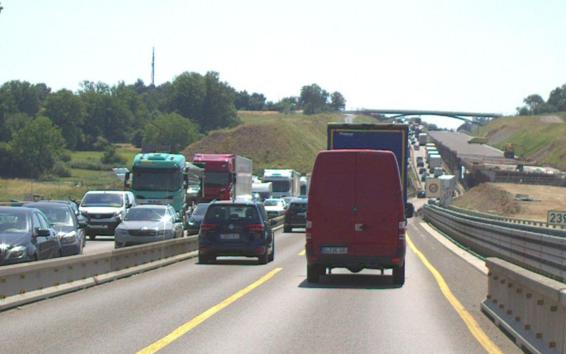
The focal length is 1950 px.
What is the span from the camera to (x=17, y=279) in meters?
26.9

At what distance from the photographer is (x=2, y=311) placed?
25.6 metres

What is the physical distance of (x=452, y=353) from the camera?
20688 mm

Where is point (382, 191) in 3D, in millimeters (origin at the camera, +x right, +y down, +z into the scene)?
(1916, 283, 37346)

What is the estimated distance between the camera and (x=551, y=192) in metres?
33.9

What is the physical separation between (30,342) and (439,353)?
4435 mm

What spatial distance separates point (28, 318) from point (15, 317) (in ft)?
0.55

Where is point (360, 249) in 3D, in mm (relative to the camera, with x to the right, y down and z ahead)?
(1485, 1371, 37386)

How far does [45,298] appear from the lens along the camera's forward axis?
28.8 metres

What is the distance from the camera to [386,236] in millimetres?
37242

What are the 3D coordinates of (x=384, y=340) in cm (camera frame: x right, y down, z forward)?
(115, 185, 2231)

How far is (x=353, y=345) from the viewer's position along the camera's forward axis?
21.6 m

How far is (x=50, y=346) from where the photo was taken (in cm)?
2033

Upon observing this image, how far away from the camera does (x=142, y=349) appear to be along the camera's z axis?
20.5 m
